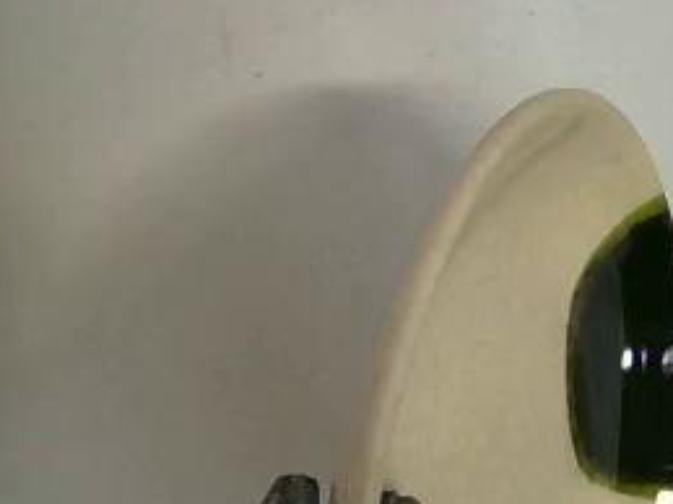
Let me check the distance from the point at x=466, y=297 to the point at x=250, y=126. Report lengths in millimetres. I get 69 mm.
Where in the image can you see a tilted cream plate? x=513, y=416
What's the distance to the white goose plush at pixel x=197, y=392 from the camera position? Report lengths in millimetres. I don't see the white goose plush anywhere in the frame.
